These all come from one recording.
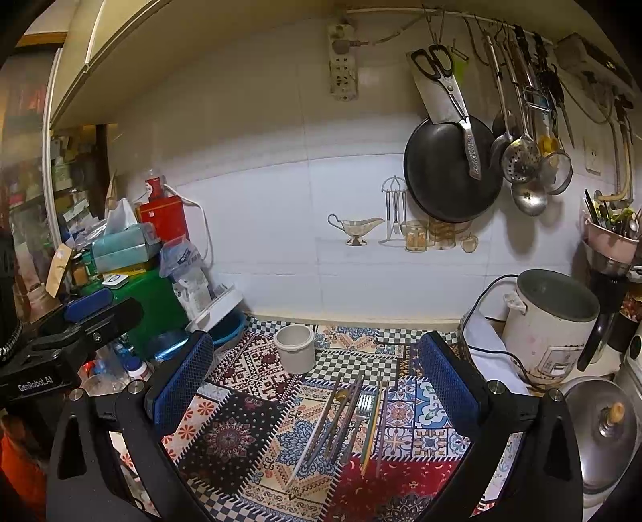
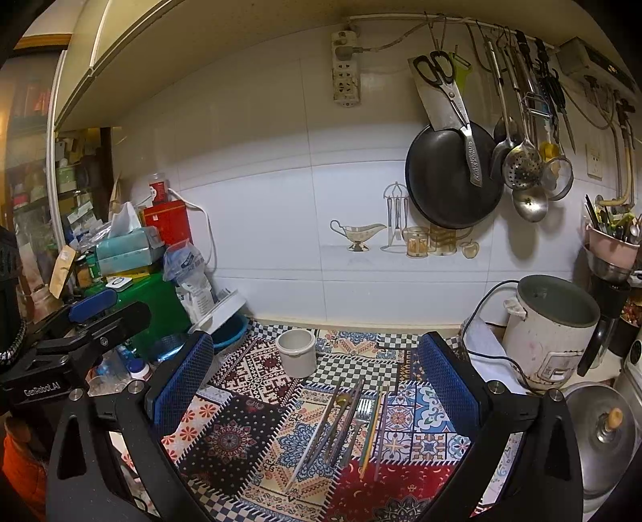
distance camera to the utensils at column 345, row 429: 0.40 m
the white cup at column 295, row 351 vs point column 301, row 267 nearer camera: the white cup at column 295, row 351
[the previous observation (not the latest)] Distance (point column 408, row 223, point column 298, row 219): 0.27 m
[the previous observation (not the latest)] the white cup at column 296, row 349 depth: 0.51 m
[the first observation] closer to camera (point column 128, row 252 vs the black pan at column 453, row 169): the black pan at column 453, row 169
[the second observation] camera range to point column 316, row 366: 0.58 m
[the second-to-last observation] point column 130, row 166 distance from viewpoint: 0.69 m
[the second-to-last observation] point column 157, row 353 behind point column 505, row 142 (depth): 0.20 m
